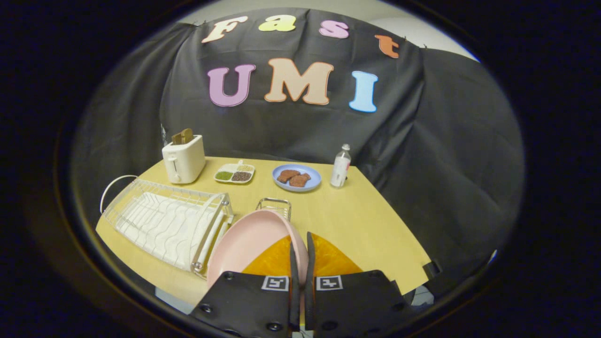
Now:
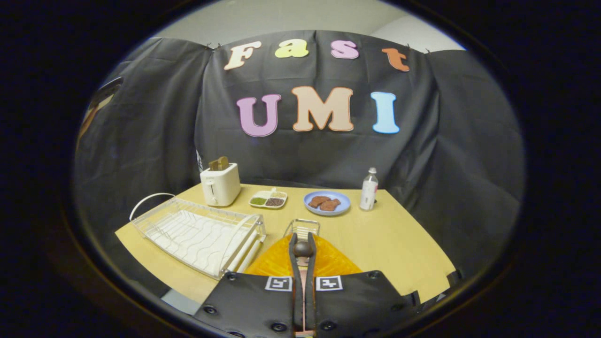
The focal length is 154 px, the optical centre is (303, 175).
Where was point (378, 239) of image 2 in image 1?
[351, 219]
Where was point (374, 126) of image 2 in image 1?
[351, 103]
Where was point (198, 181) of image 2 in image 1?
[160, 157]
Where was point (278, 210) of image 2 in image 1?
[245, 185]
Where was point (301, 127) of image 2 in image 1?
[273, 97]
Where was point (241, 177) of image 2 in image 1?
[205, 149]
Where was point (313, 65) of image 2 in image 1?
[297, 39]
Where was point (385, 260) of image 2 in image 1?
[359, 245]
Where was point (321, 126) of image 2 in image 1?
[295, 98]
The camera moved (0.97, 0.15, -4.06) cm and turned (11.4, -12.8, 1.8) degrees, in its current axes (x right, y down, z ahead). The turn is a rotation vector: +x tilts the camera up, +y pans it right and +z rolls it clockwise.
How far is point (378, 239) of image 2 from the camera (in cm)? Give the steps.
In image 1: (351, 219)
Lens distortion: too large to triangulate
Depth by eye ≈ 41.1 cm
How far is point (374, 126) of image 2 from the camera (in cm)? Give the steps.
In image 1: (351, 103)
Lens distortion: too large to triangulate
Depth by eye ≈ 81.7 cm
